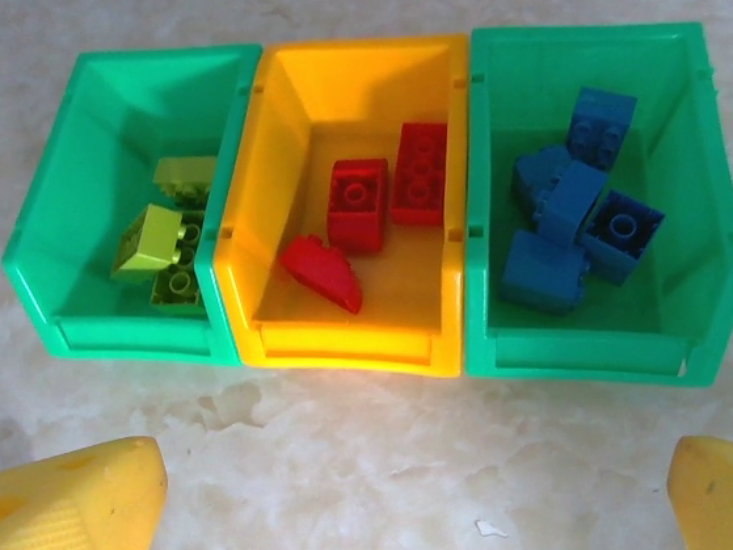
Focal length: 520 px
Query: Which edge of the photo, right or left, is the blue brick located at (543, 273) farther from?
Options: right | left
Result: left
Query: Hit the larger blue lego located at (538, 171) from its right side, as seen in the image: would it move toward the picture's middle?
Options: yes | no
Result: yes
